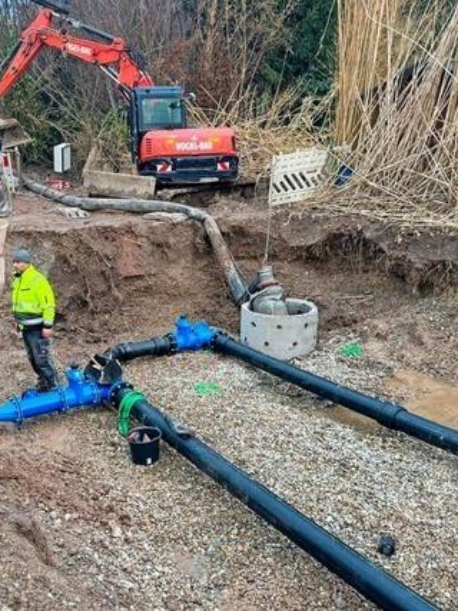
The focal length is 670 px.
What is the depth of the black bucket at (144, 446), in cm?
569.9
